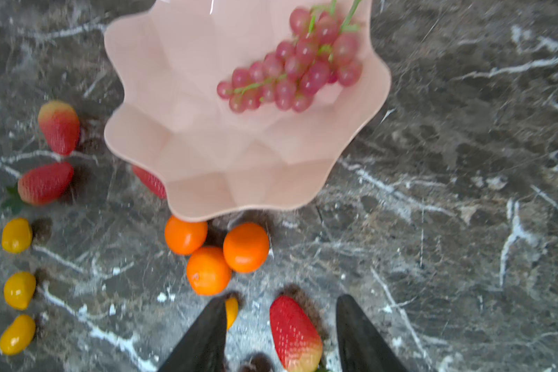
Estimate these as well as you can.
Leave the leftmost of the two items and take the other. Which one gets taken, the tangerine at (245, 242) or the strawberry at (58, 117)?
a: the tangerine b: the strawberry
a
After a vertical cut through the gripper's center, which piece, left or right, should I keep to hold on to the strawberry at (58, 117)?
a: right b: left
b
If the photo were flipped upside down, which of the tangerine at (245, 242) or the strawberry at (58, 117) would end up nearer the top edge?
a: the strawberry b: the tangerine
b
